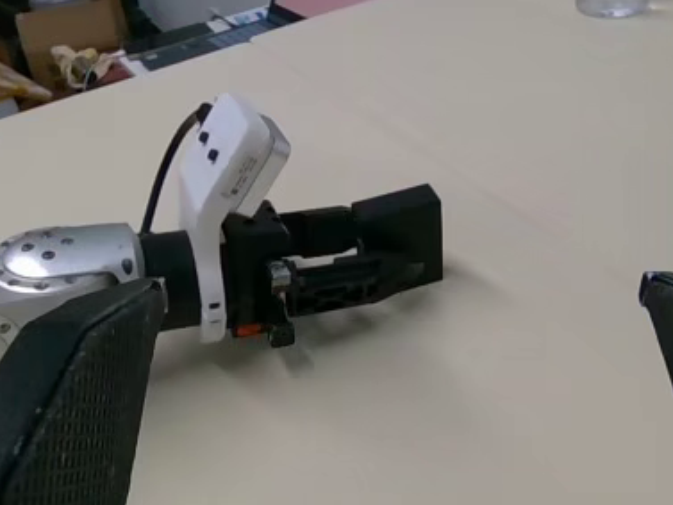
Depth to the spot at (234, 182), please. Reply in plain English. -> Somewhere near 29.5cm.
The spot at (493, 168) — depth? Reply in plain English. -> Estimated at 47.6cm.
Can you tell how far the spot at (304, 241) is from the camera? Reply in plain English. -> About 34.8cm from the camera.
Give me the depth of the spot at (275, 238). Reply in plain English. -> Close to 32.3cm.
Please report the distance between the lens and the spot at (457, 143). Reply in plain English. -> Maybe 50.8cm.
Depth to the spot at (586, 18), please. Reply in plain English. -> It's 66.5cm away.
